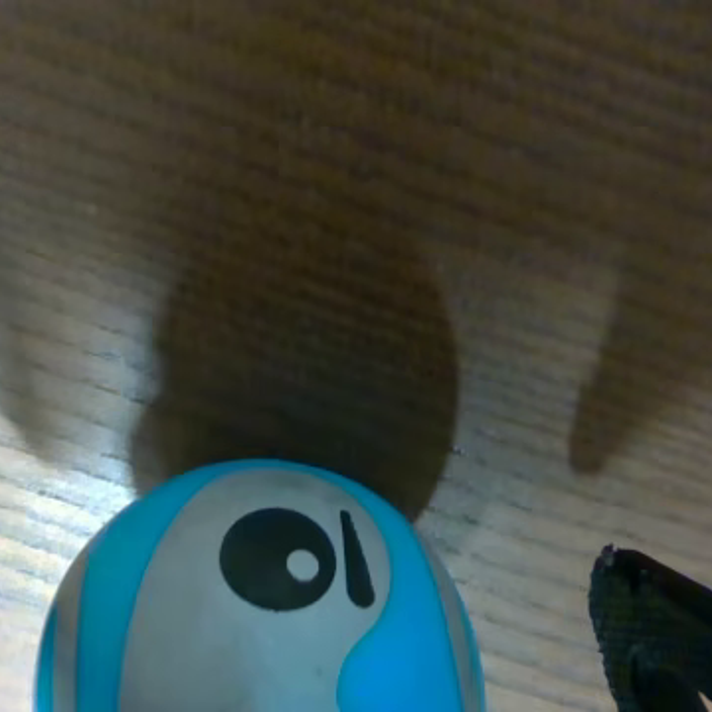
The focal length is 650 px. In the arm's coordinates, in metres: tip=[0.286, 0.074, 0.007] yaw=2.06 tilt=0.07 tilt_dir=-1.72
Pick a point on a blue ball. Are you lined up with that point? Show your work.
Blue ball: at (260, 596)
Spot straight below the gripper: (285, 501)
Offset right in the image ≈ -0.001 m
Offset up in the image ≈ 0.014 m (as if seen from straight overhead; perspective puts the point's pixel below the landing spot)
Image right, in the arm's axes = (cos(yaw), sin(yaw)) = (cos(2.06), sin(2.06)) = (-0.470, 0.883)
Image up, in the arm's axes = (-sin(yaw), cos(yaw)) = (-0.883, -0.470)
Move = offset right · image right + offset up · image up = -0.001 · (-0.470, 0.883) + 0.014 · (-0.883, -0.470) = (-0.012, -0.007) m
New position = tip + move = (0.286, 0.074) + (-0.012, -0.007) = (0.274, 0.067) m
Distance to move = √((-0.012)² + (-0.007)²) = 0.014 m
Lined up (within 0.02 m)? 0.014 < 0.02, so yes
